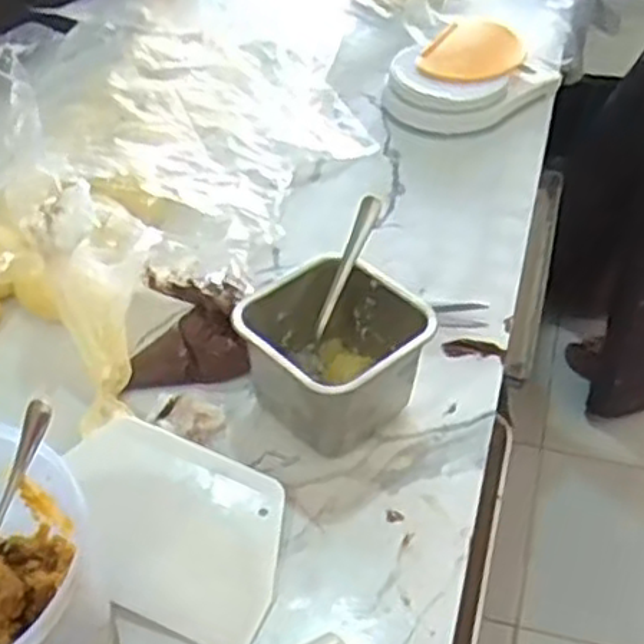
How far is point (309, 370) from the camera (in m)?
0.61
